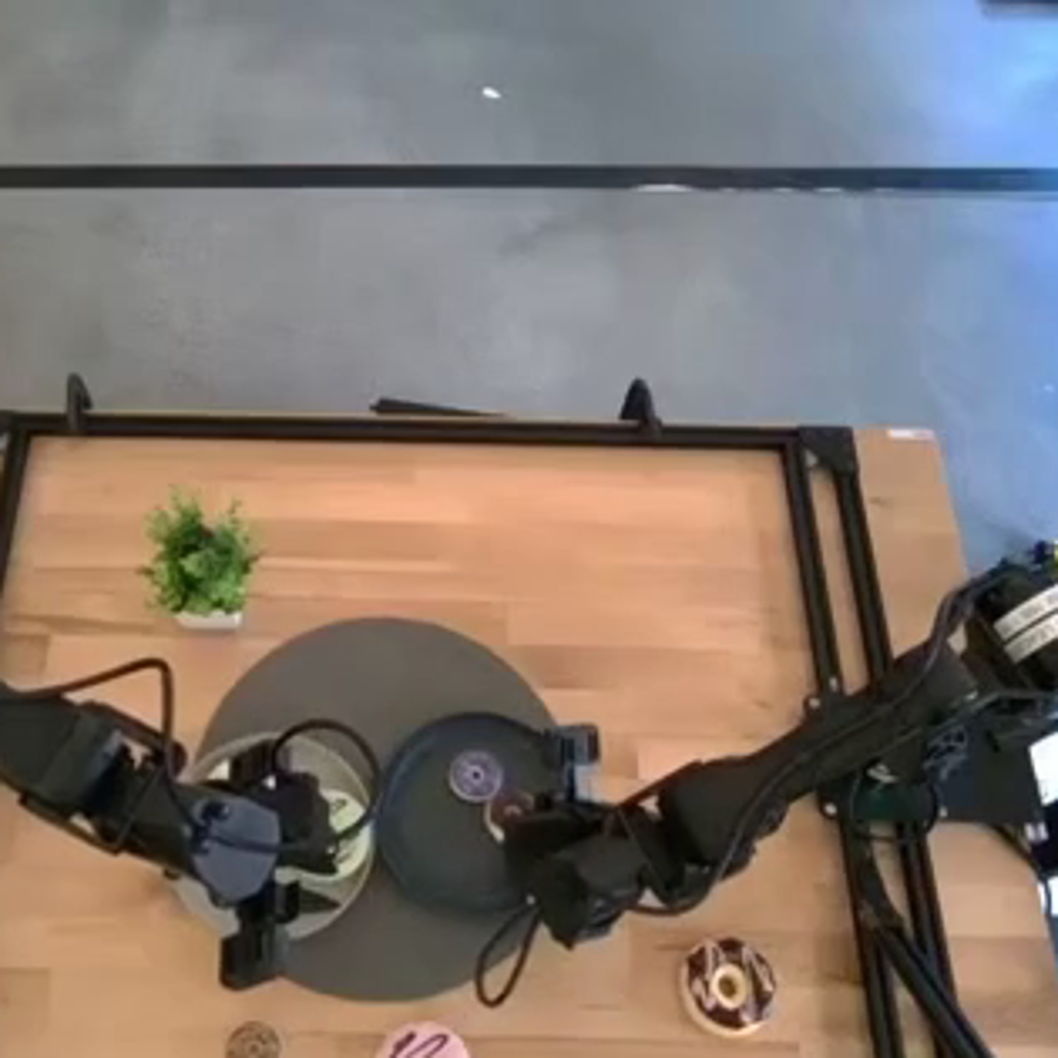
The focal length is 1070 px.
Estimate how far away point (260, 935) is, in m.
0.724
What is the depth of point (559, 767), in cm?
90.0
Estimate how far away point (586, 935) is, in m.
0.901
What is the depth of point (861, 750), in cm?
69.3
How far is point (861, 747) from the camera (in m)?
0.693
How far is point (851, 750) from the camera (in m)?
0.697
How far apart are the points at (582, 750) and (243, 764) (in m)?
0.289
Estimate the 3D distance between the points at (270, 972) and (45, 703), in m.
0.232
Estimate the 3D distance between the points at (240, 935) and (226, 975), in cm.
2.7
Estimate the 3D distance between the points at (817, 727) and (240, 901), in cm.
41.5
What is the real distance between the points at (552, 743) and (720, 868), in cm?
18.9
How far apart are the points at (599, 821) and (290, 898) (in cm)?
25.9
